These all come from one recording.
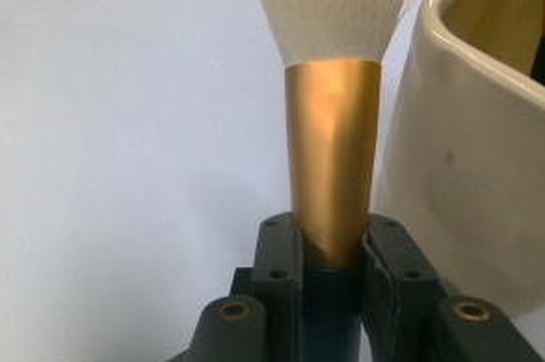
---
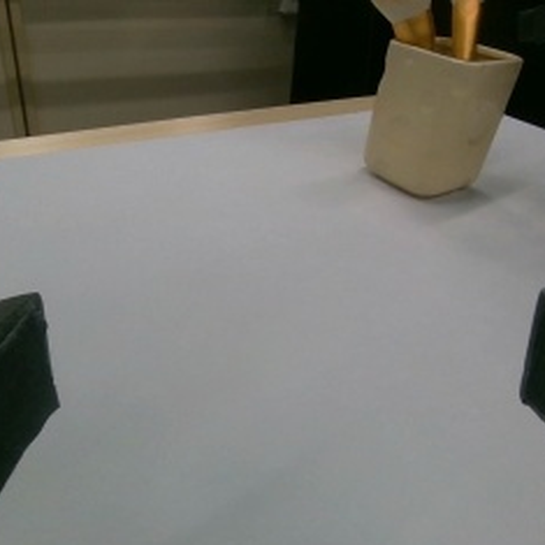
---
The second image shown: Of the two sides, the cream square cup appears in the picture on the right.
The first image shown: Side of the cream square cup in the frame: right.
